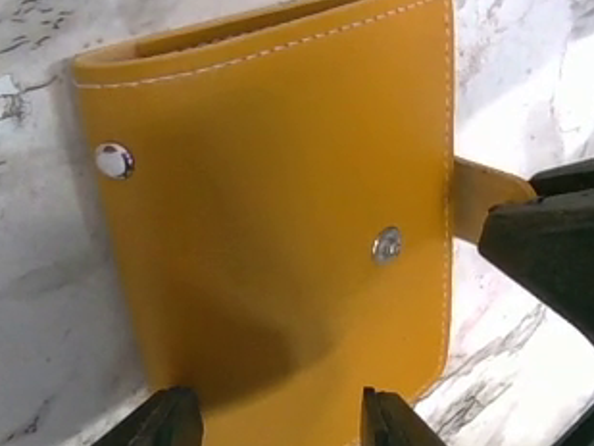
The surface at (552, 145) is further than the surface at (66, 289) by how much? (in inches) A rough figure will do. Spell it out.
Four inches

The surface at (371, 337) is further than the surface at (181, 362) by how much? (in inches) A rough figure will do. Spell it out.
One inch

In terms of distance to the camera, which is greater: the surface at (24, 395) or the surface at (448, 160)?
The surface at (448, 160)

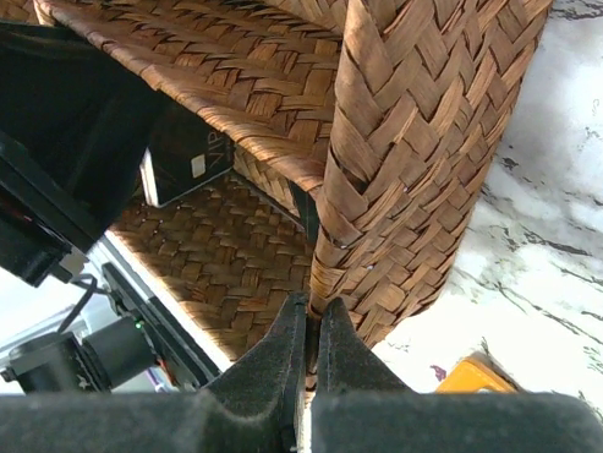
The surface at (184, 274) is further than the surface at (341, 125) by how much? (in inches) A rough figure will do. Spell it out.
Four inches

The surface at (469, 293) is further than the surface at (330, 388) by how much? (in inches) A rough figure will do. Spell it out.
Four inches

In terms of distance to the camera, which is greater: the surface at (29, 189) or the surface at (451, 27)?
The surface at (29, 189)

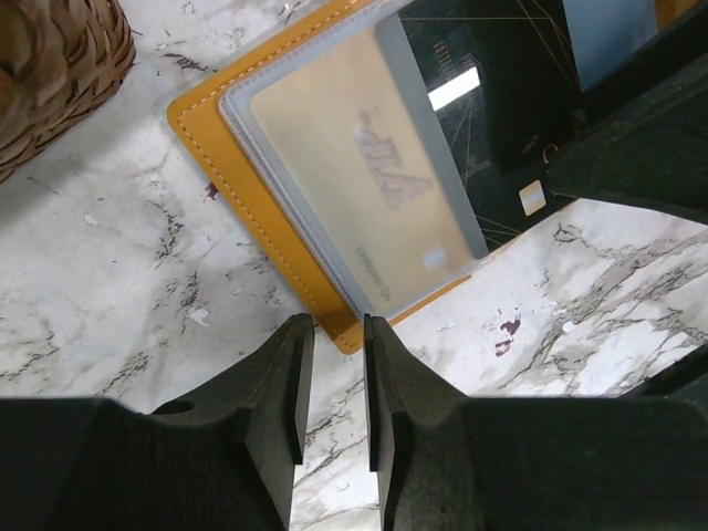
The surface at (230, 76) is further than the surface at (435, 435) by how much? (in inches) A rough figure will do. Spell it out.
Three inches

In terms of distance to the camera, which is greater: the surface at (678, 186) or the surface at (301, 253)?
The surface at (301, 253)

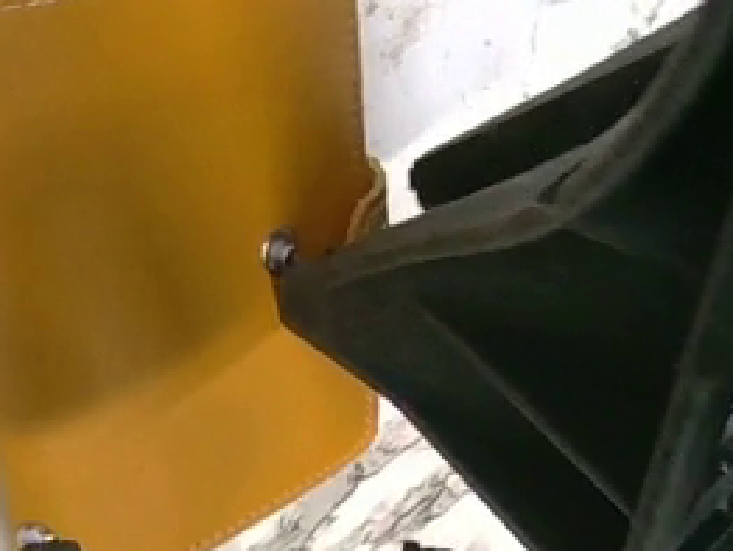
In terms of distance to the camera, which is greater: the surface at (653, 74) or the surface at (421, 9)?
The surface at (421, 9)

